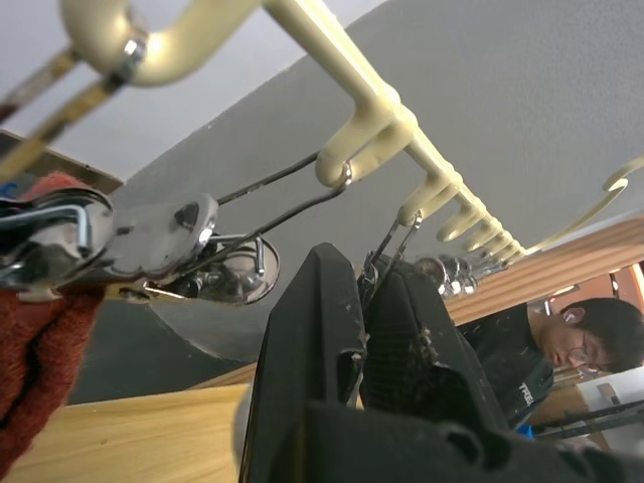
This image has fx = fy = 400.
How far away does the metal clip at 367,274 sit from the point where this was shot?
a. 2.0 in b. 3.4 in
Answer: b.
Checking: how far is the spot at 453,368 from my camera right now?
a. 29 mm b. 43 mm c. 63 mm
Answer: c.
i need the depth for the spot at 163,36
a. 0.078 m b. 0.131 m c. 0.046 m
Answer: a.
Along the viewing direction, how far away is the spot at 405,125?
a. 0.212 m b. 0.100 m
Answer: b.
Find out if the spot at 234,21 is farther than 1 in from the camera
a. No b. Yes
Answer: b.
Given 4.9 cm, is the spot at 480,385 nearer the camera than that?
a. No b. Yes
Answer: a.
